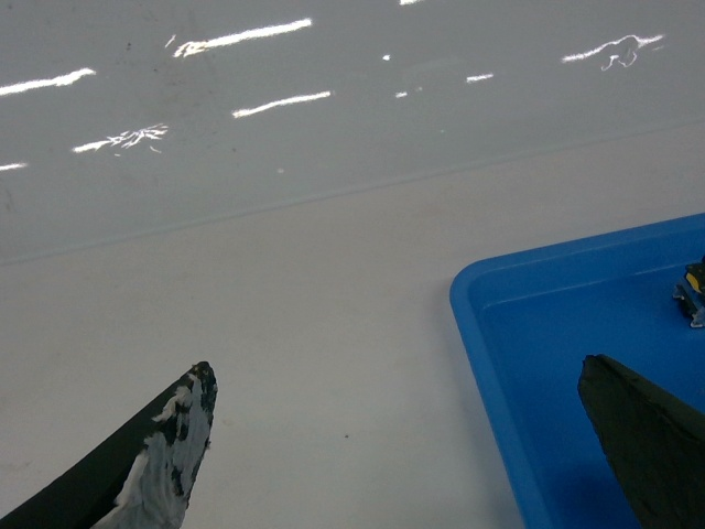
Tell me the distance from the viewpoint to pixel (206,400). 9.2 cm
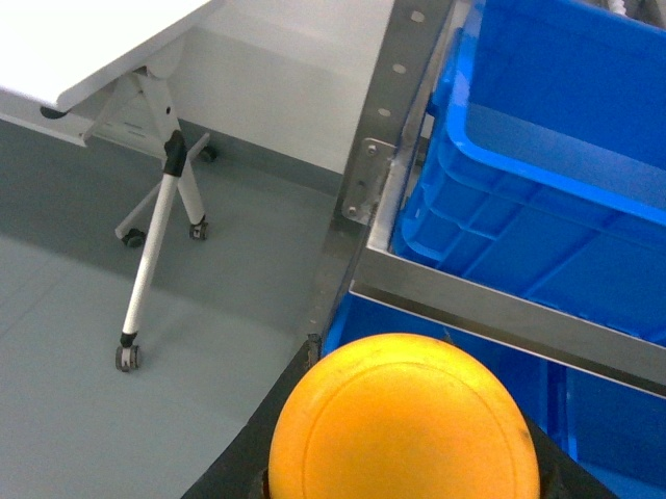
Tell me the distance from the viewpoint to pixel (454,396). 6.5 cm
